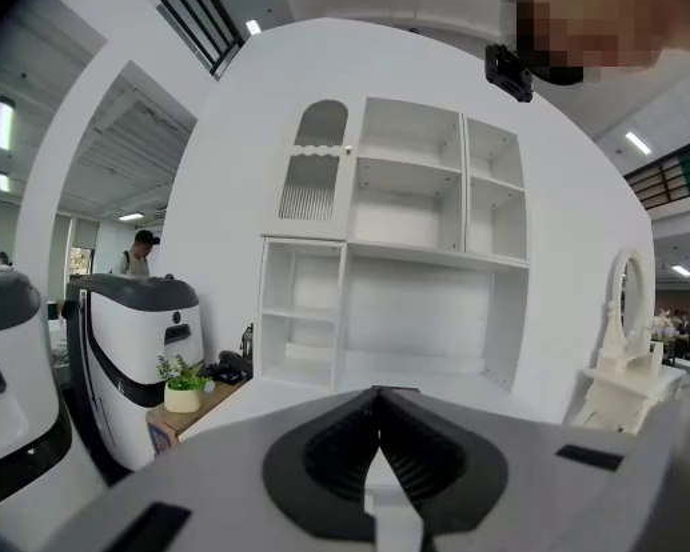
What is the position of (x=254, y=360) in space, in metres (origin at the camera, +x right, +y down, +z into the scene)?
(-0.328, 0.293, 0.660)

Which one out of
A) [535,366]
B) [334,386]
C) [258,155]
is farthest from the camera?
[258,155]

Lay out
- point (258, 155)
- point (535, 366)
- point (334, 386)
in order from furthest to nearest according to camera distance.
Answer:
point (258, 155), point (535, 366), point (334, 386)

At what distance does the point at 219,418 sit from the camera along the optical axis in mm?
408

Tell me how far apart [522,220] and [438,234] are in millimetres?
363

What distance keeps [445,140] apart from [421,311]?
0.845 metres

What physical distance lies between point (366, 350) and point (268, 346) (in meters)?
0.436

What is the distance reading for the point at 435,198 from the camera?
0.853m

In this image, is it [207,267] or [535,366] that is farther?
[207,267]

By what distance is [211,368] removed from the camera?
0.726 meters

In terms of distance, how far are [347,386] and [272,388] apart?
264 millimetres

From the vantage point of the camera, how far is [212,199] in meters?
1.112

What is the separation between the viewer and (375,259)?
92.3 cm

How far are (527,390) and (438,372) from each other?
56.5 centimetres

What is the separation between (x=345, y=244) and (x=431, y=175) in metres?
0.440

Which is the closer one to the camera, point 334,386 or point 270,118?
point 334,386

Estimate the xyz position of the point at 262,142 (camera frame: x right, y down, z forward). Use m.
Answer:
(-0.503, -0.792, 1.068)

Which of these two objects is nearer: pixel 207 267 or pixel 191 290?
pixel 191 290

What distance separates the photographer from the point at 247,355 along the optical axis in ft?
3.033

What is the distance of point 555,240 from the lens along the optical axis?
2.396 ft

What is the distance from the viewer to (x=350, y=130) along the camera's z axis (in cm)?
66.7

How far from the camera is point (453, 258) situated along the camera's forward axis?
0.661 m

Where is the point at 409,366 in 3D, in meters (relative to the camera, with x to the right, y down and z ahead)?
(0.282, 0.407, 0.820)
